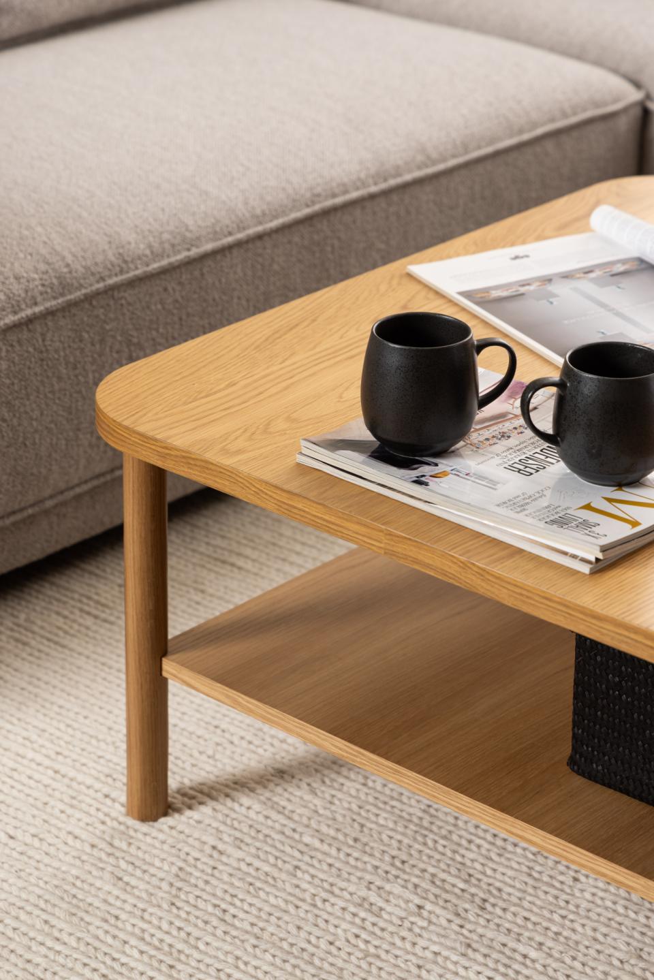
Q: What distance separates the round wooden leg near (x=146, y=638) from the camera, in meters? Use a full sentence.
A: The round wooden leg near (x=146, y=638) sits 1.83 m from the camera.
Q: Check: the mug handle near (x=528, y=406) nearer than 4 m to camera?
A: yes
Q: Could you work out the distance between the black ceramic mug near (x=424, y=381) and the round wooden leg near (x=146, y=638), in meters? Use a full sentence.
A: The estimated distance from the round wooden leg near (x=146, y=638) to the black ceramic mug near (x=424, y=381) is 0.41 m.
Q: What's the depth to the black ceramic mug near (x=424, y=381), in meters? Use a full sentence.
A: The image puts the black ceramic mug near (x=424, y=381) at a depth of 1.58 m.
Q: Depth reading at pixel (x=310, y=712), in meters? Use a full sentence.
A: From where the picture was taken, pixel (x=310, y=712) is about 1.77 m away.
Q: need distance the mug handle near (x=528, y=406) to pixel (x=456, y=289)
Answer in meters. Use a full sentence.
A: The 3D distance between the mug handle near (x=528, y=406) and pixel (x=456, y=289) comes to 0.41 m.
